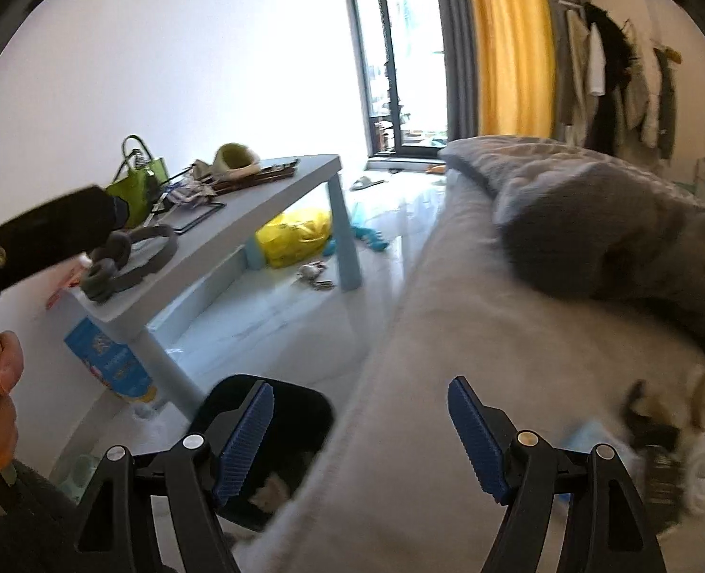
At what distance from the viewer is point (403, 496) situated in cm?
13.7

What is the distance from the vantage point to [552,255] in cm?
22.2

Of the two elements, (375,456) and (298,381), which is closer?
(375,456)

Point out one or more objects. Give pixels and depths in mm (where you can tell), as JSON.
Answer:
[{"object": "dark wrapper", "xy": [661, 473]}, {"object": "light blue table", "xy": [284, 197], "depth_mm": 589}, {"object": "black bin", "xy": [284, 411], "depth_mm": 477}, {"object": "green bag", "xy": [136, 178], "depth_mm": 597}, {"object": "yellow bag", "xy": [293, 235], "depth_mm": 1153}]

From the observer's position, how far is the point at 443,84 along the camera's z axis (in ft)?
4.551

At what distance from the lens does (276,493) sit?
1.551ft

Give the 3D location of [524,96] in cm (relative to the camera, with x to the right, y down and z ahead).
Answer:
(97.5, -112.5, 121.1)

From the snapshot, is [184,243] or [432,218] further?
[432,218]

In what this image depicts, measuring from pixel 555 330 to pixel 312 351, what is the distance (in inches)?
26.92

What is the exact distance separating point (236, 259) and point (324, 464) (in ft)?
3.686

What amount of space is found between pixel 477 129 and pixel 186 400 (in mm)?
1875

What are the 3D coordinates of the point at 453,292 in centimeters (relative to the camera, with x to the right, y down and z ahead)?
(10.1, 0.5, 28.2)

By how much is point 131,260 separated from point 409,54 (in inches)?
85.41

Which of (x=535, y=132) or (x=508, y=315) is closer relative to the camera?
(x=508, y=315)

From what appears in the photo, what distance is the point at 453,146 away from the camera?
67.5cm

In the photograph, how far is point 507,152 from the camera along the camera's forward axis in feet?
1.814

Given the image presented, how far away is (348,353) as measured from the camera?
795mm

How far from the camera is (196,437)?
0.222ft
